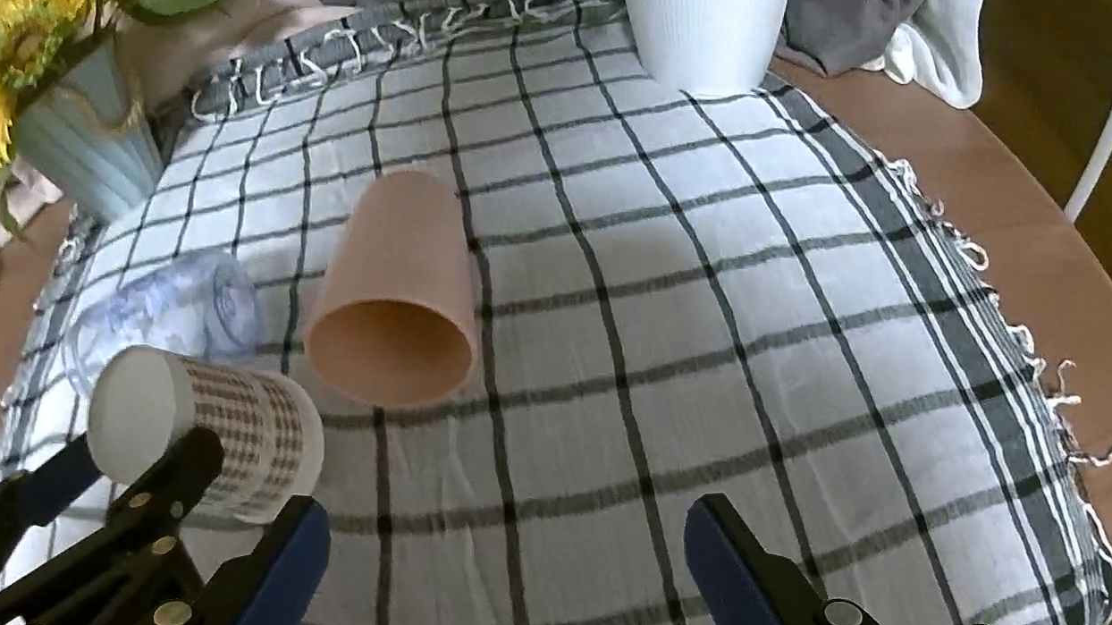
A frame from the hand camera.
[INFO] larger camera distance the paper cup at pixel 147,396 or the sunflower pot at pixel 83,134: the sunflower pot
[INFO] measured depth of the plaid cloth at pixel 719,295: 10.5 inches
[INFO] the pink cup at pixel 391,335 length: 4.7 inches
